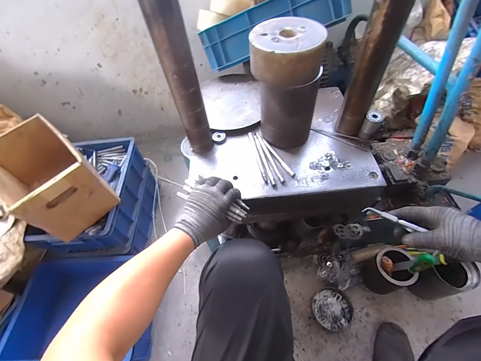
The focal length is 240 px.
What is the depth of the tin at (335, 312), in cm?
80.0
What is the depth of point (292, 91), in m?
0.496
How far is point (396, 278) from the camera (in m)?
0.731
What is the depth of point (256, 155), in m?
0.618
